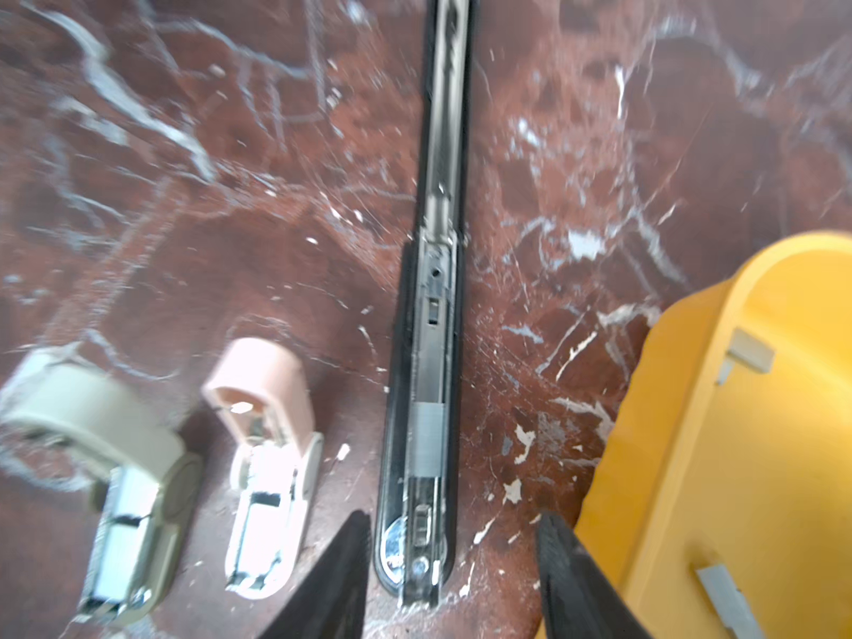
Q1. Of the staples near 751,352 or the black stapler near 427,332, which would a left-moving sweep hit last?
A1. the black stapler

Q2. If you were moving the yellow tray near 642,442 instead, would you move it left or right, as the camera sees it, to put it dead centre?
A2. left

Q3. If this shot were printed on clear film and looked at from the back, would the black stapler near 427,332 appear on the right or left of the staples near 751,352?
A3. right

